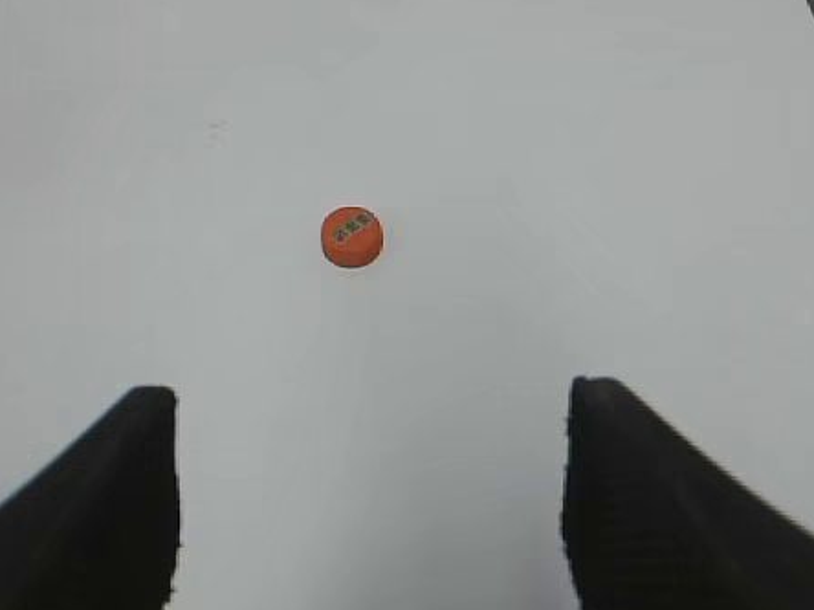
Give the straight-line distance between the cap and the tool tip.
1: 0.493 meters
2: 1.439 meters
3: 0.289 meters
4: 0.842 meters
Answer:
3
